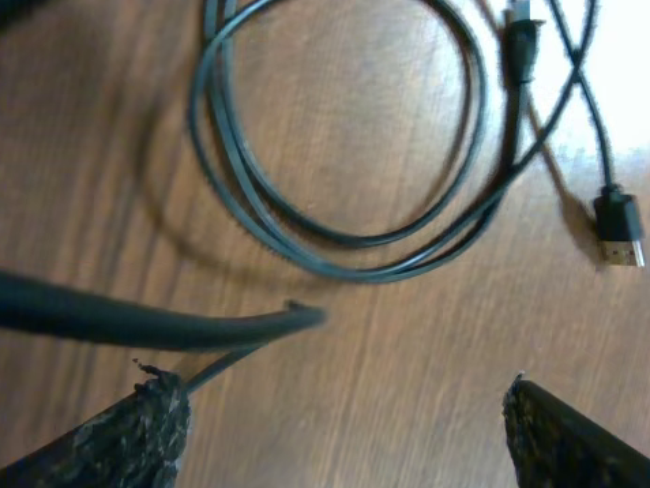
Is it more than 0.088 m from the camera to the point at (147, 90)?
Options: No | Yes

Yes

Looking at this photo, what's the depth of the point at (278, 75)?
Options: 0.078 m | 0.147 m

0.147 m

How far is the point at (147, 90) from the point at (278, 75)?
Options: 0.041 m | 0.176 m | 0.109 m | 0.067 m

0.041 m

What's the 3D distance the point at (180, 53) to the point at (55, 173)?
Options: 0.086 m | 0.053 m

0.053 m

